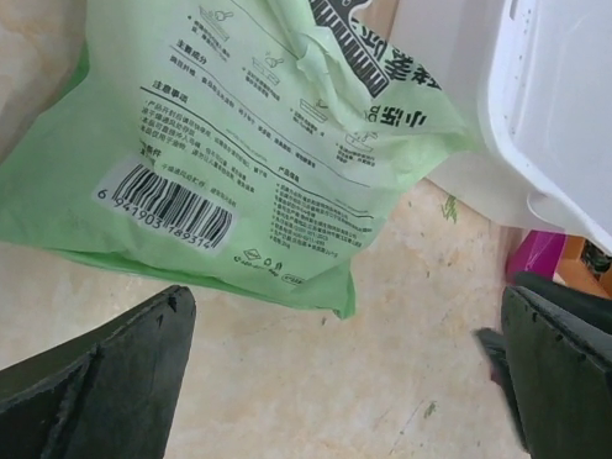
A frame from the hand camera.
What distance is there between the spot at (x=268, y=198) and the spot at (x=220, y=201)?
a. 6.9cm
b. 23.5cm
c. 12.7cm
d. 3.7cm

d

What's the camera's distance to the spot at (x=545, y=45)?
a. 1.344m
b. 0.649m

b

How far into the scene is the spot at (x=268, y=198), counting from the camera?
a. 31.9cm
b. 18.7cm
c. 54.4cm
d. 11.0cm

a

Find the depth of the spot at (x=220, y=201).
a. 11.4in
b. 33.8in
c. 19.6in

a

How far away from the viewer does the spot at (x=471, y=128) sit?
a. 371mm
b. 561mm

a

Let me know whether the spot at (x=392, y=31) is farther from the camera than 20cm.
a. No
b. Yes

b

